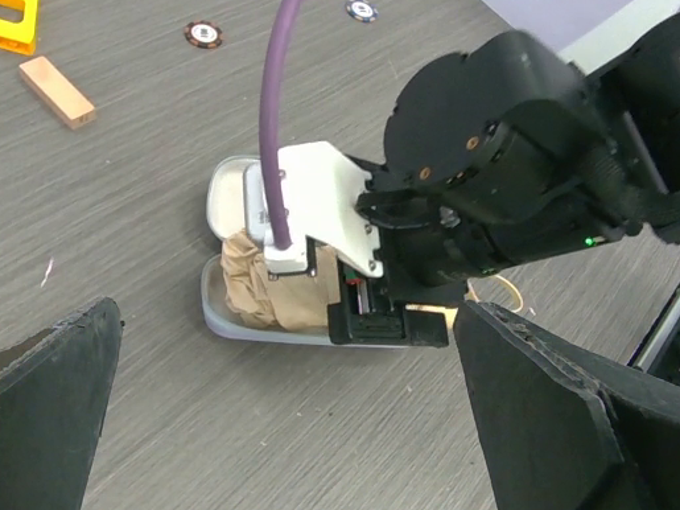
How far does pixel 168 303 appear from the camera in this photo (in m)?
0.432

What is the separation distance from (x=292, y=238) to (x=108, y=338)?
0.131 metres

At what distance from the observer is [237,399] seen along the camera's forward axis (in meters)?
0.415

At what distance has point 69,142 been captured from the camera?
47.1cm

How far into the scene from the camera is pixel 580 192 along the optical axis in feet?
0.779

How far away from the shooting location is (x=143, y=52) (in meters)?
0.548

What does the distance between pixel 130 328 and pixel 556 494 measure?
37.0cm

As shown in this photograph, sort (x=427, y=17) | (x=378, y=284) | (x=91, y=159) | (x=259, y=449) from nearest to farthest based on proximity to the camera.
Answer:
(x=378, y=284), (x=259, y=449), (x=91, y=159), (x=427, y=17)

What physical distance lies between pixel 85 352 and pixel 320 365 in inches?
13.33

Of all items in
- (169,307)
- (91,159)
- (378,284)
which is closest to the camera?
(378,284)

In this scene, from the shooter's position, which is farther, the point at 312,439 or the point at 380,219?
the point at 312,439

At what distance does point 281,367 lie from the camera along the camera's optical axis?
43.8cm

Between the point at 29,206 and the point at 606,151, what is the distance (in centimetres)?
40.5

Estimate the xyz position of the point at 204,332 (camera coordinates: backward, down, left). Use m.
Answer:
(-0.431, 0.059, 0.104)

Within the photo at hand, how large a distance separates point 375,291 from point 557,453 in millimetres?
212

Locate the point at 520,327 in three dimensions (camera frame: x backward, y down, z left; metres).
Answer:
(-0.120, 0.015, -0.037)

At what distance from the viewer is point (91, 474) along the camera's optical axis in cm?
36.0

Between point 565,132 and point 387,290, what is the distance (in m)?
0.126

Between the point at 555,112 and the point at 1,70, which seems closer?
the point at 555,112

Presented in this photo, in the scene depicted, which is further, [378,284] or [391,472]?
[391,472]

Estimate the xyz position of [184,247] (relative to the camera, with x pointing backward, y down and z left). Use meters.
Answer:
(-0.460, -0.006, 0.127)

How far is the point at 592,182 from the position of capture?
228 mm

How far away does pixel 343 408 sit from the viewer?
1.440ft
